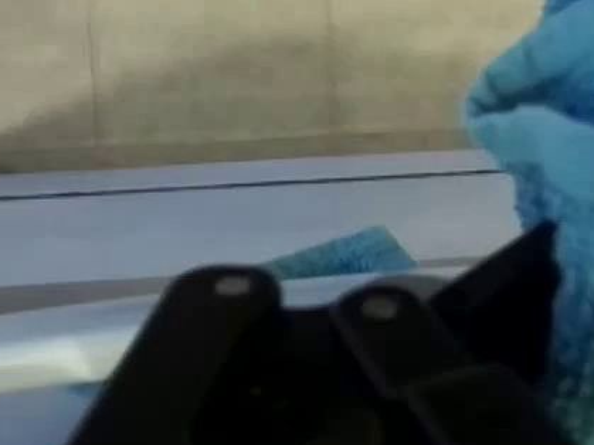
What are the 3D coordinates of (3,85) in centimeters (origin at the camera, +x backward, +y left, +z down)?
(-106.4, 28.8, -13.8)

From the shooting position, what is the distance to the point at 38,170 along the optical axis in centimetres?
107.9

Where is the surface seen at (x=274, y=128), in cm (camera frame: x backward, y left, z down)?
(-106.8, 2.2, -9.7)

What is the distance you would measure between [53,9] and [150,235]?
0.482 meters

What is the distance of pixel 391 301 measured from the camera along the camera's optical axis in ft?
0.413

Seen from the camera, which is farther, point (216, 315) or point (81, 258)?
point (81, 258)

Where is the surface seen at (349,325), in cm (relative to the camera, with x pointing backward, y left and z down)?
(-12.1, -0.6, 1.2)

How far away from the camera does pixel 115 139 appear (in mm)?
1073

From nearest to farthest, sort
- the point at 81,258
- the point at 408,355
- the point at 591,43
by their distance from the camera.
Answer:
the point at 408,355
the point at 591,43
the point at 81,258

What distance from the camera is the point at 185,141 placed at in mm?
1073

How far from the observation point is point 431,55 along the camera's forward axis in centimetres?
104.9

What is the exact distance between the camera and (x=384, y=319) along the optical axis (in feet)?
0.398

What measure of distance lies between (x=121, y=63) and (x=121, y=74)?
1.1 centimetres

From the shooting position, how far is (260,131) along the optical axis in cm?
106.9

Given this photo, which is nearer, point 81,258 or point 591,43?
point 591,43

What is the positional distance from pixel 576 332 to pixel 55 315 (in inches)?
7.12

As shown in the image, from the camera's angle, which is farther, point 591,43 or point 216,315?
point 591,43

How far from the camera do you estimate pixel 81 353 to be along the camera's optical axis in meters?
0.272

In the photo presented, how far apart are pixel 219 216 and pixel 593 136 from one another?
0.574 metres

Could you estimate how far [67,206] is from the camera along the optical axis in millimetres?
769

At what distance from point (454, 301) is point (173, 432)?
0.045m

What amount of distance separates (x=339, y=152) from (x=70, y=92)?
0.904 feet

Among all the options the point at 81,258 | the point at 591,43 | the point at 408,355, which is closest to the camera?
the point at 408,355
